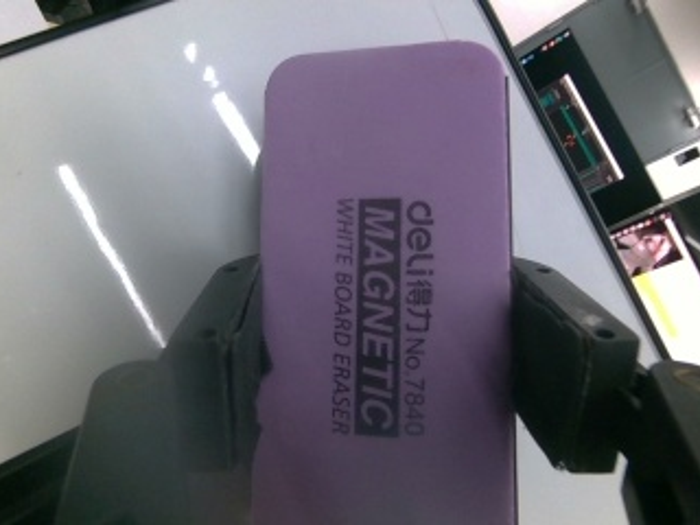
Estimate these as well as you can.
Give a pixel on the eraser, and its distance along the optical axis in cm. (390, 250), 8.5 cm
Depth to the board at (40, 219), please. Its depth is about 11.1 cm.
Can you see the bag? no
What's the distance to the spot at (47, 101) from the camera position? It's about 11.4 cm away.
